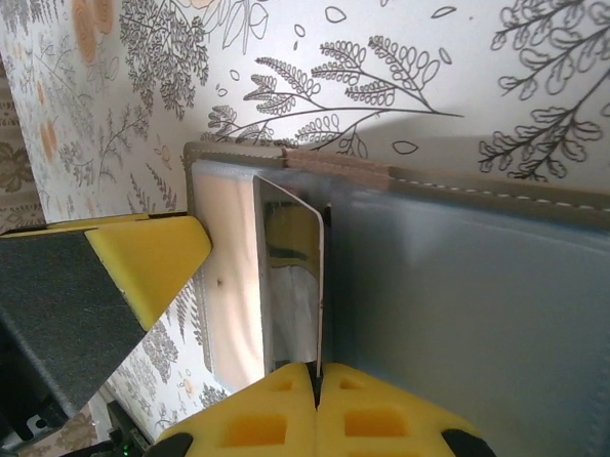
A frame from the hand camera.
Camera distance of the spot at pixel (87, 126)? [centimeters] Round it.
28
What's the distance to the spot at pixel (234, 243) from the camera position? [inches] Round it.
6
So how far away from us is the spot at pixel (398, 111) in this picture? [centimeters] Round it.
9
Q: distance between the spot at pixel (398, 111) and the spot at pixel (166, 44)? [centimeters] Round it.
12
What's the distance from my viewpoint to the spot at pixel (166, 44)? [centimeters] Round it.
16
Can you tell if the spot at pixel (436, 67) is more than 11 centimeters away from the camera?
nope
